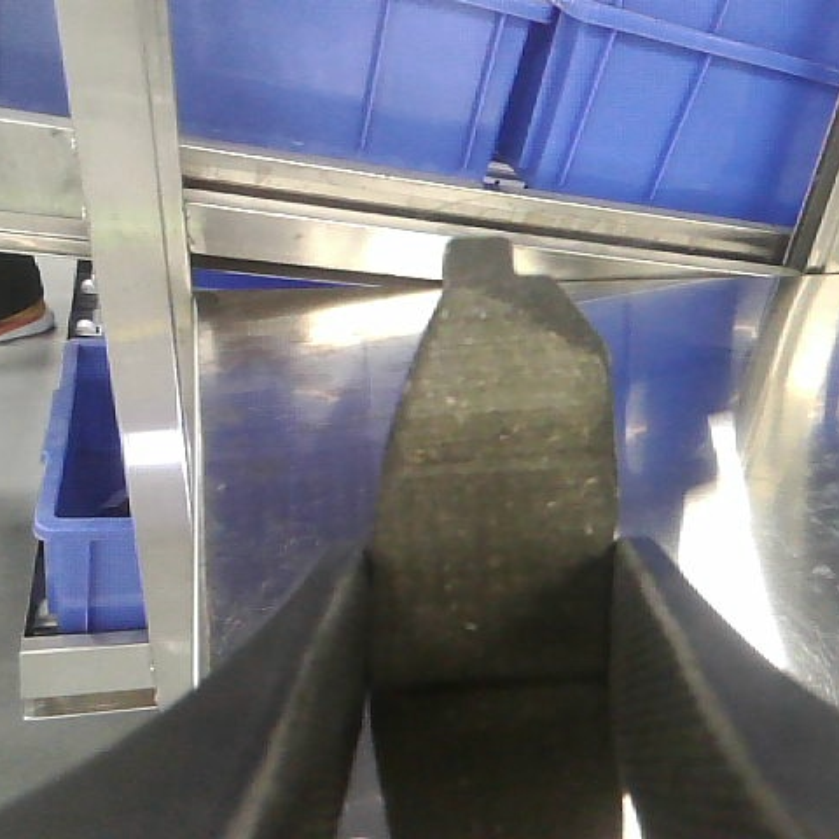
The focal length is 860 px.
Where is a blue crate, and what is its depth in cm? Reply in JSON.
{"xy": [91, 575], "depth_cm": 87.5}
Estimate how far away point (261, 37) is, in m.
0.69
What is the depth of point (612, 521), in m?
0.12
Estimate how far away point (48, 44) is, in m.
0.64
